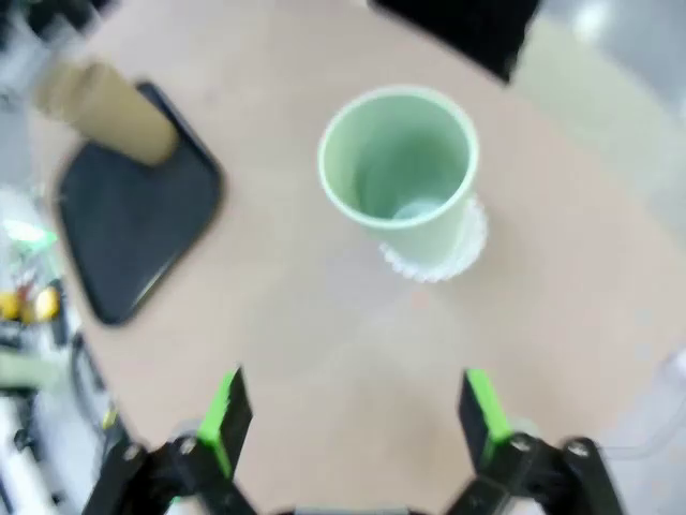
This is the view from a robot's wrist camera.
Input: Based on this photo, what's the distance between pixel (555, 164) and pixel (547, 416)? In centimeters, please. Digits only.
Output: 23.4
Input: What's the z-distance of pixel (555, 164) from the camera? In centimeters, please. Digits only.
Output: 32.9
Input: closer one? pixel (547, 416) / pixel (498, 85)
Output: pixel (547, 416)
Input: how far away is pixel (546, 89) from the camera in this shot
In centimeters, please. Digits only.
Output: 115.0
Input: Note to self: check how much farther pixel (180, 320) is from the camera than pixel (431, 255). In centimeters, please. Digits only.
Output: 12.2
Input: I'm wondering how far pixel (180, 320) is from pixel (498, 85). In centimeters, please. Digits only.
Output: 43.6
